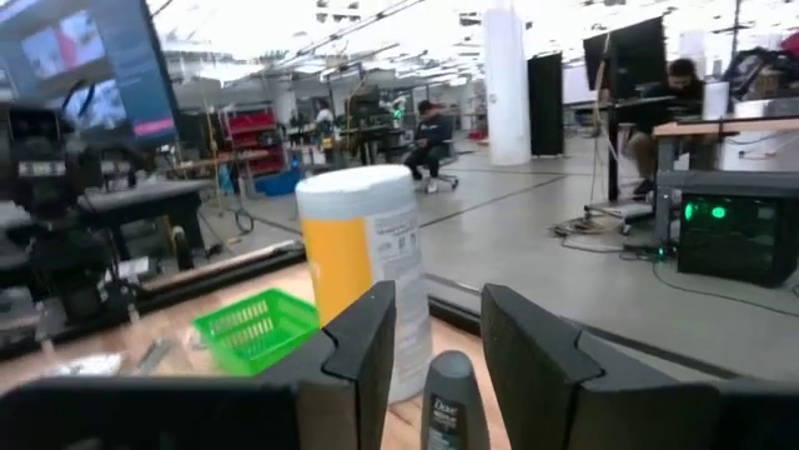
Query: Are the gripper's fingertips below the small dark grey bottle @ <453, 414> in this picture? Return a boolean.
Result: False.
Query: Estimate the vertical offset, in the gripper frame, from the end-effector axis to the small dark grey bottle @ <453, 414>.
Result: In the end effector's frame, the vertical correction needed to align with the small dark grey bottle @ <453, 414> is 0.141 m down.
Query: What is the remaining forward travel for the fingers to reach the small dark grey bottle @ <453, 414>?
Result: The small dark grey bottle @ <453, 414> is 0.098 m ahead.
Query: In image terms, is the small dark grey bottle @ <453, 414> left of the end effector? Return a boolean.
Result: False
